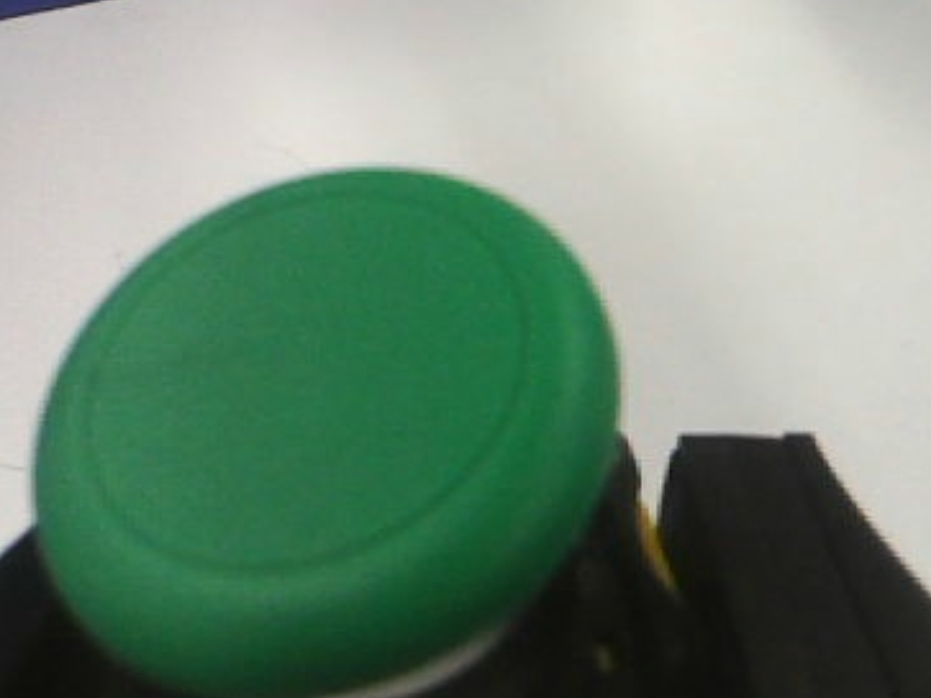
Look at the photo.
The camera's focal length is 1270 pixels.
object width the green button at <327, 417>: 37 millimetres.
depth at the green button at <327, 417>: 77 millimetres.
